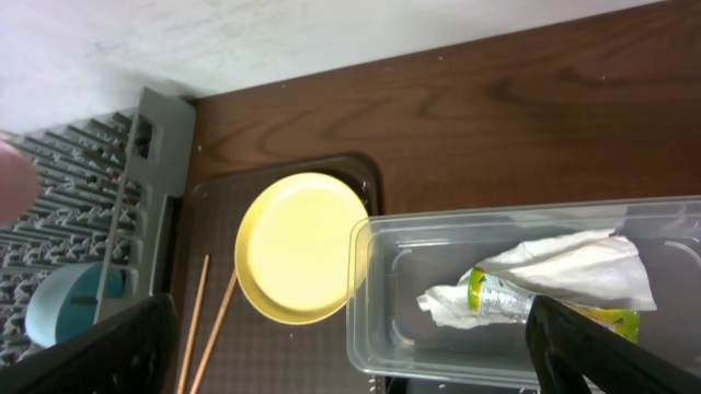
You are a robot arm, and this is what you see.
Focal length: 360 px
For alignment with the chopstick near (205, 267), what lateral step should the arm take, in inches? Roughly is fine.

left by 8 inches

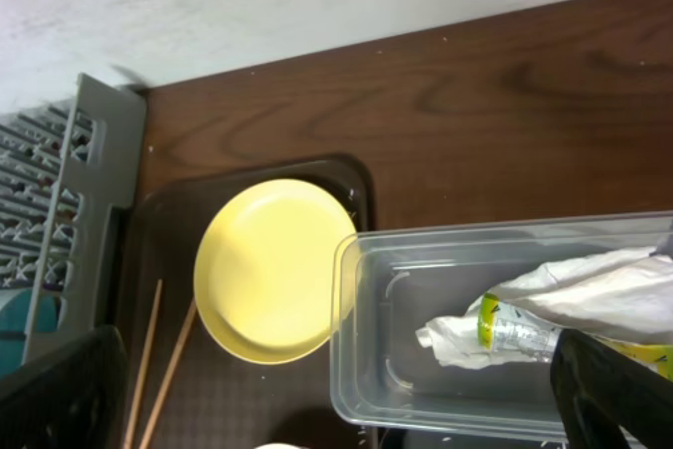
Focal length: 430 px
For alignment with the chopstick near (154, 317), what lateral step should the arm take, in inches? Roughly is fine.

left by 8 inches

